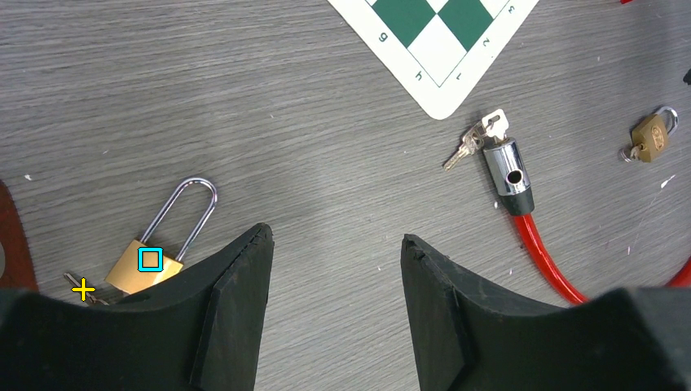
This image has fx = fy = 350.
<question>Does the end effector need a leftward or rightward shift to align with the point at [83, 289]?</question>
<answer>left</answer>
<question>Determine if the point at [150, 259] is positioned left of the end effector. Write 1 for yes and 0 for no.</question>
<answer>1</answer>
